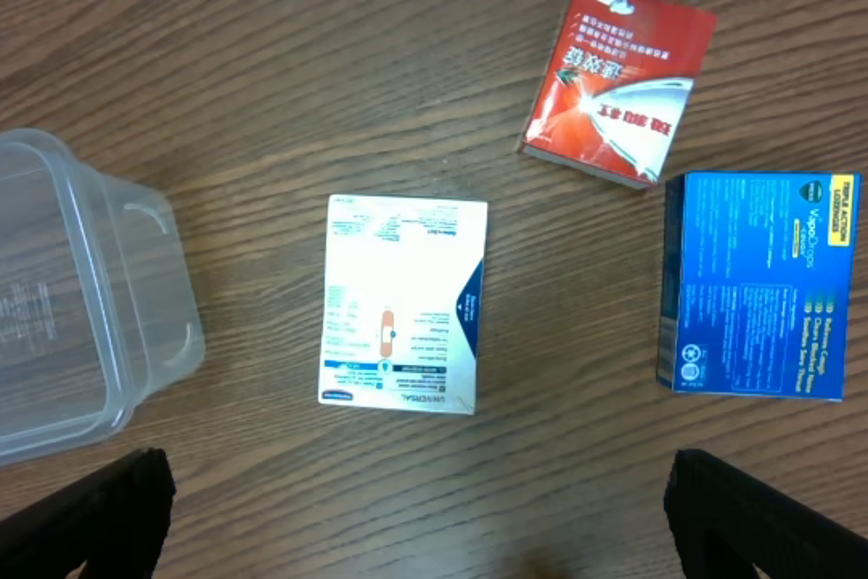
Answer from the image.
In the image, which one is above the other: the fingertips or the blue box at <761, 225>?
The blue box at <761, 225>
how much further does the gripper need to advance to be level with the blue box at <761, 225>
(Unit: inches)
6.9 in
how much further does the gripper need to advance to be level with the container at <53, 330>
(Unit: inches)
8.1 in
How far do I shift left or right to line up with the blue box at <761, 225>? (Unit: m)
Right 0.172 m
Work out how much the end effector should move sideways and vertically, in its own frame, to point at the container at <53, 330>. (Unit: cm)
Left 22.3 cm, down 8.6 cm
